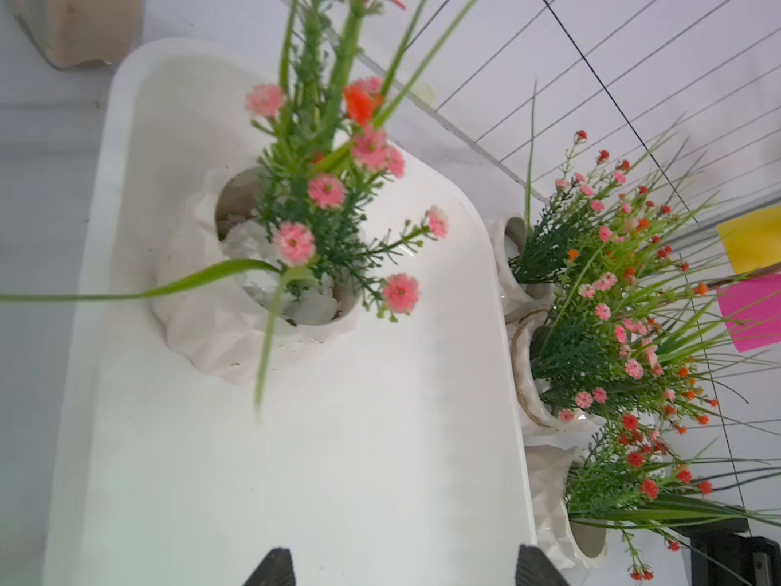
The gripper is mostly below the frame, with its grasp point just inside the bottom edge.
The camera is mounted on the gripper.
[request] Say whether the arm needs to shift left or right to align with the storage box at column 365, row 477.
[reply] left
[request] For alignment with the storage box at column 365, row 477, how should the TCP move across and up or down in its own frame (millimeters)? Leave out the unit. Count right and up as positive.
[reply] [-20, -104]
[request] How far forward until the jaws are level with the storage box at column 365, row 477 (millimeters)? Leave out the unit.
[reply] 132
